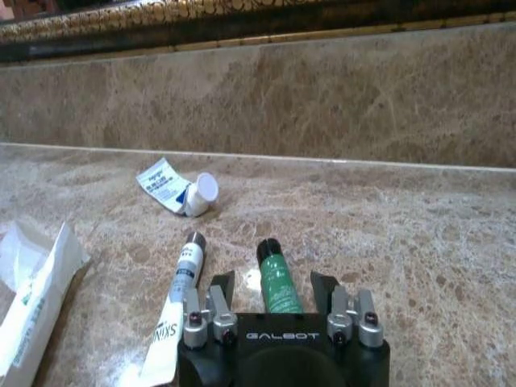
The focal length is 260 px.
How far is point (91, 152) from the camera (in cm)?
50.7
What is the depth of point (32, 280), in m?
0.251
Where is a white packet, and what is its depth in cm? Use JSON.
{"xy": [26, 330], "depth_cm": 19.0}
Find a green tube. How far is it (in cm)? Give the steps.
Location: (278, 289)
Edges: (261, 283), (289, 274)
Size in the image = √((289 - 261)² + (283 - 274)²) = 29 px
True size ≈ 2.4 cm
Distance = focal length · true size / size in the image = 260 · 2.4 / 29 = 21.5 cm
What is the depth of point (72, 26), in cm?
41.5
